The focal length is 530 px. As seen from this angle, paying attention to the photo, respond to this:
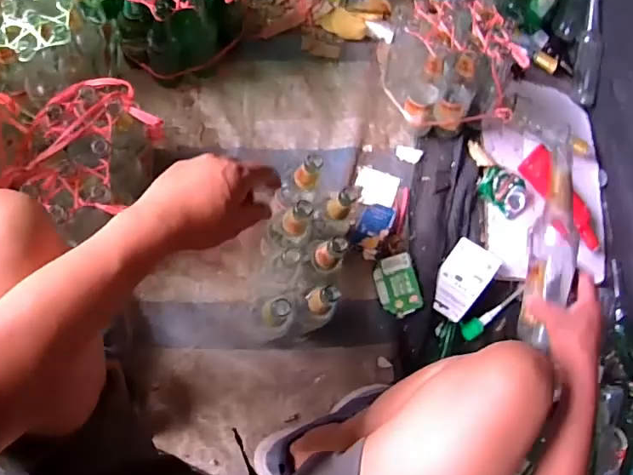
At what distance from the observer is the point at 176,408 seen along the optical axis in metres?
0.84

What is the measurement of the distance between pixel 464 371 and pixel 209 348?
52.6 cm

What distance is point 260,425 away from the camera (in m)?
0.88

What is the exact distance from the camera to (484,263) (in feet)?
3.28

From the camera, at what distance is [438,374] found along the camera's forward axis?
0.54 meters

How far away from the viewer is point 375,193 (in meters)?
1.02

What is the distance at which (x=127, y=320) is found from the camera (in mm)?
812

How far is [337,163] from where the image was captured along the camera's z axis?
102.2cm

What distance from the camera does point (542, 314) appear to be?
0.62 metres

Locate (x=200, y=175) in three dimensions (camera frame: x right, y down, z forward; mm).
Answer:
(-102, -54, 452)

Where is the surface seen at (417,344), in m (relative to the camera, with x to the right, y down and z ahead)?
(0.200, 0.196, 0.970)

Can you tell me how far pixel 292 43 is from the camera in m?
1.05

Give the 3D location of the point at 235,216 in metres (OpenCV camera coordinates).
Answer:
(-0.075, -0.019, 0.479)
